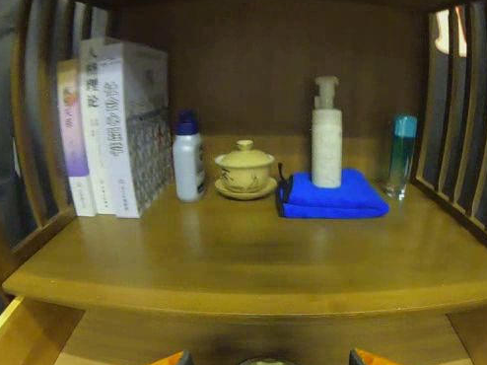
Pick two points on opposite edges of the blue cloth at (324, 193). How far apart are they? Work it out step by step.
Physical size ≈ 12.1 cm
Edges: (290, 193), (378, 193)
Size in pixels = 378 - 290 = 88 px
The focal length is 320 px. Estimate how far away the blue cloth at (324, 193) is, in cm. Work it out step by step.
Depth = focal length * physical size / size in pixels = 320 * 12.1 / 88 = 44.0 cm
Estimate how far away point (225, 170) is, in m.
0.423
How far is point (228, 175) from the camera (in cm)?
42.6
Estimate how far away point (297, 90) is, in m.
0.478
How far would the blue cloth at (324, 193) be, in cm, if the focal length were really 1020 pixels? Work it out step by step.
Depth = focal length * physical size / size in pixels = 1020 * 12.1 / 88 = 140.2 cm
